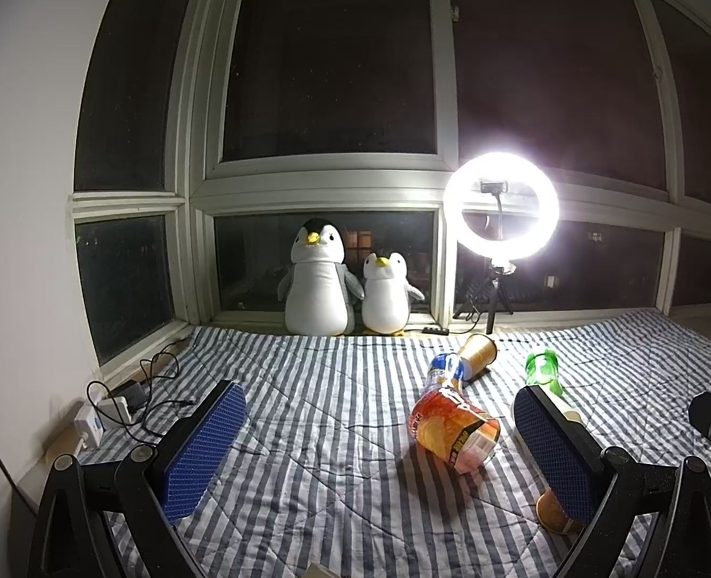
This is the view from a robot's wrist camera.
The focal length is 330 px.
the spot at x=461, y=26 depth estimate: 68.4cm
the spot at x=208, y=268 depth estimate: 90.5cm
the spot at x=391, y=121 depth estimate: 77.3cm
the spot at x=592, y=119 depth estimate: 72.2cm
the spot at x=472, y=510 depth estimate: 28.4cm
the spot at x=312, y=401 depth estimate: 52.1cm
